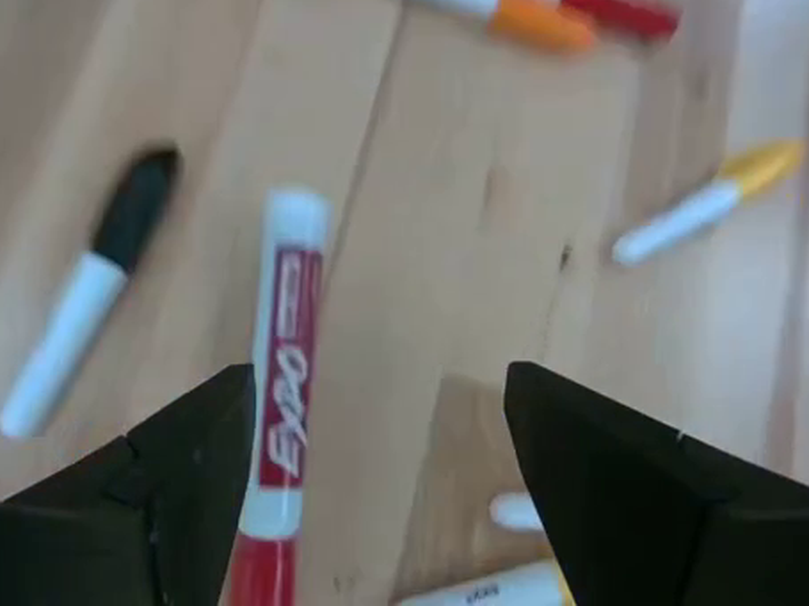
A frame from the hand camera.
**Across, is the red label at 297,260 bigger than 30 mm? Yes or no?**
No

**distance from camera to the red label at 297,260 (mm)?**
About 158 mm

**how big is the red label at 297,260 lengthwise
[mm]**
About 64 mm

